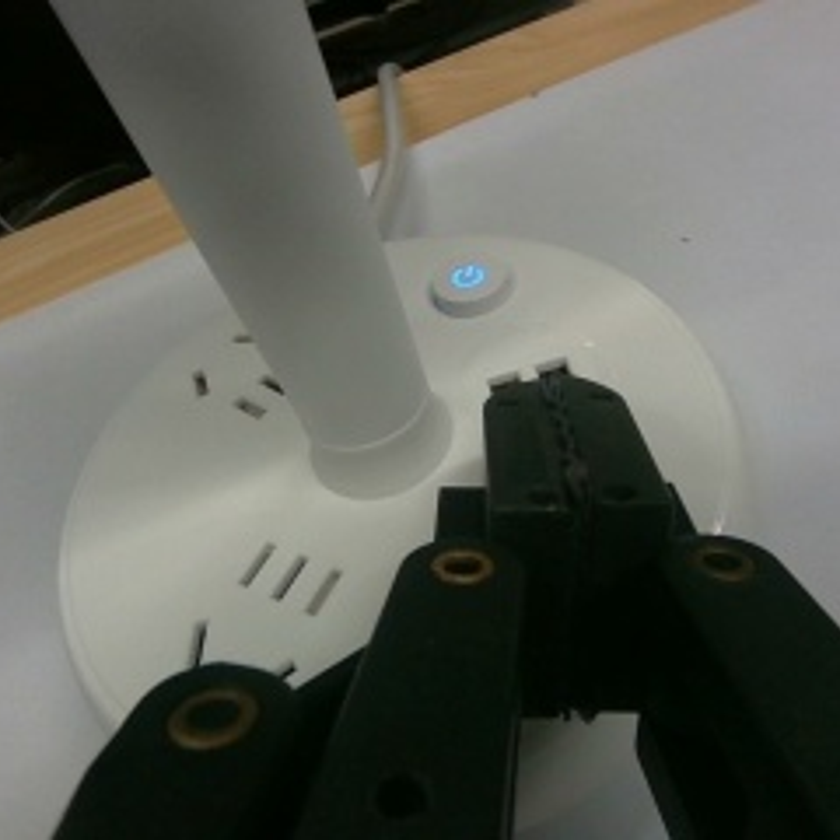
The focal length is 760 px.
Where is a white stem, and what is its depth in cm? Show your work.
Position in the image: (264, 194)
Endpoints: (204, 256), (354, 166)
Apparent size = √((354 − 204)² + (256 − 166)²) = 175 px
Actual size ≈ 2.1 cm
Distance from the camera = focal length × actual size / apparent size = 760 × 2.1 / 175 = 9.1 cm
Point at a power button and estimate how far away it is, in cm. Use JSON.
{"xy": [470, 285], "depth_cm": 15.0}
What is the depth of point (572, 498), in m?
0.079
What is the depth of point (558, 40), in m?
0.328
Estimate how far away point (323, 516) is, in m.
0.123
